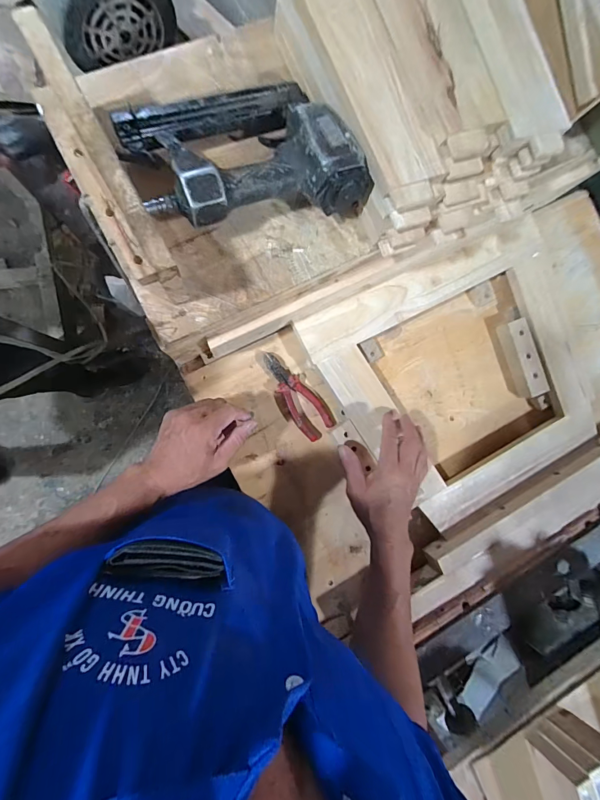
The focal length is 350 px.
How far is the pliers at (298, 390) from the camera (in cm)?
56.4
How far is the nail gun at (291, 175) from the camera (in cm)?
37.3
